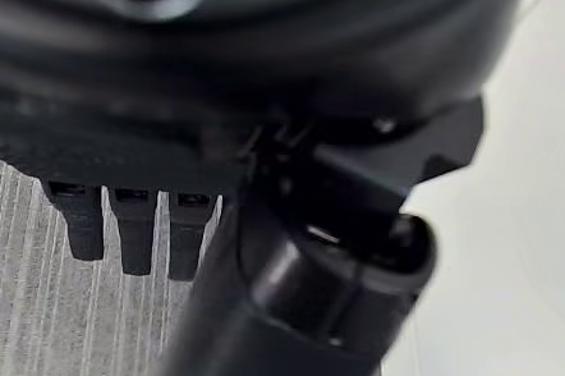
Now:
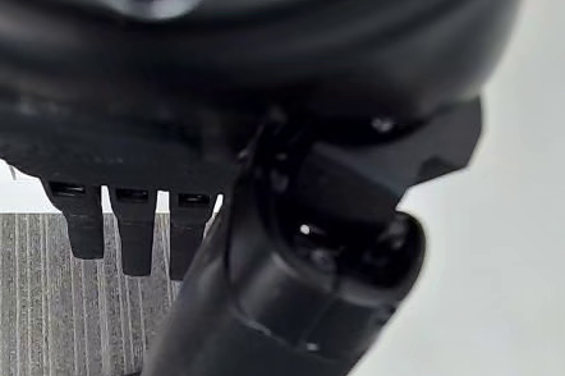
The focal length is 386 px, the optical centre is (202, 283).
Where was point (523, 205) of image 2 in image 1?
out of view
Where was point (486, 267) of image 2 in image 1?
out of view
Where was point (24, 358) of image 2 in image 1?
[149, 291]
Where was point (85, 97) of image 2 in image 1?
on the gripper
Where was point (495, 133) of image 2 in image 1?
out of view
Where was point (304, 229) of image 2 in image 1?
on the gripper
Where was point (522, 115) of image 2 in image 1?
out of view
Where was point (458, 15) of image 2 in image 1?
on the gripper
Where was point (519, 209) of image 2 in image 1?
out of view
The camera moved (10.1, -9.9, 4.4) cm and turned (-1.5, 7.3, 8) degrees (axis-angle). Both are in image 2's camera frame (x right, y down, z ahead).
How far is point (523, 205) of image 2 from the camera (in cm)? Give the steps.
Same point in image 1: out of view, so can't triangulate
Depth by eye ≈ 23.3 cm
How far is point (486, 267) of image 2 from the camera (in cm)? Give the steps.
Same point in image 1: out of view, so can't triangulate
Depth by eye ≈ 26.3 cm
